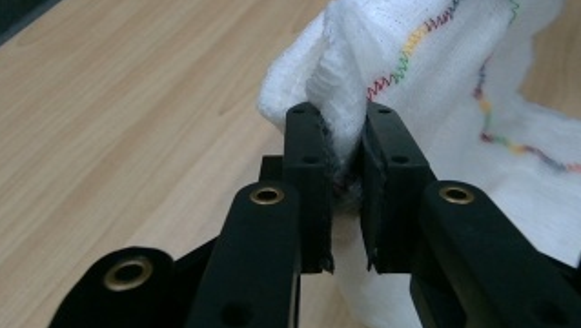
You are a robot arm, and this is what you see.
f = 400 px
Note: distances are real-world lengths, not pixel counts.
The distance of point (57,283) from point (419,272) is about 17cm.
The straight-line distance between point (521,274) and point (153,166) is 19cm.
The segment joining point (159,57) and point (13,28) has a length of 151cm.
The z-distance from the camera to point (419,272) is 8cm.
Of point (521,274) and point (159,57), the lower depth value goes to point (521,274).
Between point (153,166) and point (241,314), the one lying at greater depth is point (153,166).
